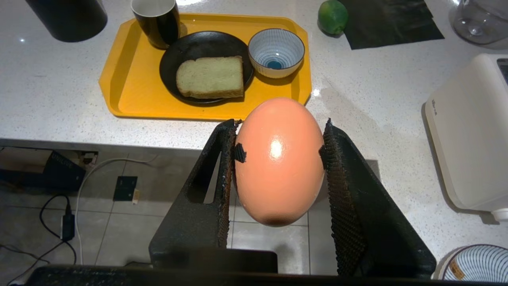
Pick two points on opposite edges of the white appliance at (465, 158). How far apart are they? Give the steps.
True size ≈ 23.5 cm
Edges: (465, 65), (465, 209)
Size in pixels = 209 − 65 = 144 px
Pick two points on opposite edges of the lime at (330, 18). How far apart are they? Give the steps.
True size ≈ 6.8 cm
Edges: (318, 18), (348, 18)
Size in pixels = 348 − 318 = 30 px
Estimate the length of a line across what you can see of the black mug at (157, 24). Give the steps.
True size ≈ 8.2 cm
Edges: (139, 24), (180, 24)
Size in pixels = 180 − 139 = 41 px
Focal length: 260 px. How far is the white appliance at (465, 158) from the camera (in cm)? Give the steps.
Distance = focal length × true size ÷ size in pixels = 260 × 23.5 ÷ 144 = 42.4 cm
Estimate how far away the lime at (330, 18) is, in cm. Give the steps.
Distance = focal length × true size ÷ size in pixels = 260 × 6.8 ÷ 30 = 58.9 cm
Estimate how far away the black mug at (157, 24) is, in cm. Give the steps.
Distance = focal length × true size ÷ size in pixels = 260 × 8.2 ÷ 41 = 52.0 cm
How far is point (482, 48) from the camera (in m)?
0.63
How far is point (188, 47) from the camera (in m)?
0.58
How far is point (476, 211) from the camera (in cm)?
44.9
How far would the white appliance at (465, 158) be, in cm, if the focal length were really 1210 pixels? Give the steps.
Distance = focal length × true size ÷ size in pixels = 1210 × 23.5 ÷ 144 = 197.5 cm
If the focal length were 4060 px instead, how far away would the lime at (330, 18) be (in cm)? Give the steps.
Distance = focal length × true size ÷ size in pixels = 4060 × 6.8 ÷ 30 = 920.3 cm
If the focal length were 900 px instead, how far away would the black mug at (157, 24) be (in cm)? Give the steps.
Distance = focal length × true size ÷ size in pixels = 900 × 8.2 ÷ 41 = 180.0 cm
